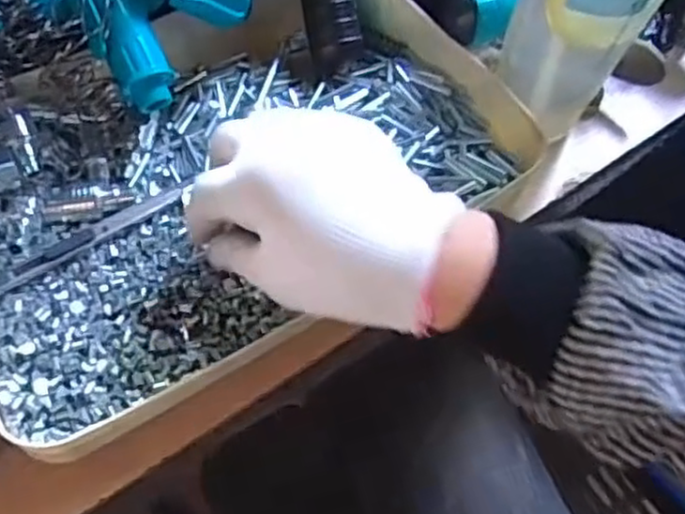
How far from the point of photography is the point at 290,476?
2.631 feet

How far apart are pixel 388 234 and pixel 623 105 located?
306 mm

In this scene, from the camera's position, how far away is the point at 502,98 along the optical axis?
428 millimetres

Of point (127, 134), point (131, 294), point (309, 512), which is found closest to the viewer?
point (131, 294)

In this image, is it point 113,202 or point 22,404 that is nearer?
point 22,404

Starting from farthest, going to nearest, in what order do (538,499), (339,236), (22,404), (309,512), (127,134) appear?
(309,512), (538,499), (127,134), (22,404), (339,236)

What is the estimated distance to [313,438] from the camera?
0.797 meters

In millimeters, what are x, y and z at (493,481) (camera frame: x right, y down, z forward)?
(99, 150, 507)

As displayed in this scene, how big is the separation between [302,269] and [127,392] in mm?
105

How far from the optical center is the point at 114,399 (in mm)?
327

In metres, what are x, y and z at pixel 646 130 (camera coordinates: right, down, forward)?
(0.197, -0.083, 0.496)

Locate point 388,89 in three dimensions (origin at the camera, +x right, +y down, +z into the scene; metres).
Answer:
(0.028, -0.106, 0.460)

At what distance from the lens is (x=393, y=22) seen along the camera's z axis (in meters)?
0.478

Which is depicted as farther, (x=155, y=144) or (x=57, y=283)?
(x=155, y=144)

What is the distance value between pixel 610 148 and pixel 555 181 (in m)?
0.052

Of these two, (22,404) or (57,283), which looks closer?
(22,404)

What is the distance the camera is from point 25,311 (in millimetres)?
348

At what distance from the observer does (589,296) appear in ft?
0.920

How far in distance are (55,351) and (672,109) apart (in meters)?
0.421

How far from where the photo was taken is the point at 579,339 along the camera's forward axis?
27.8 centimetres

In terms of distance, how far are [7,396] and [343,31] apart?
11.76 inches

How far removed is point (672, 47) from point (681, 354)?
0.331 m

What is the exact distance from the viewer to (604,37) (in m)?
0.389
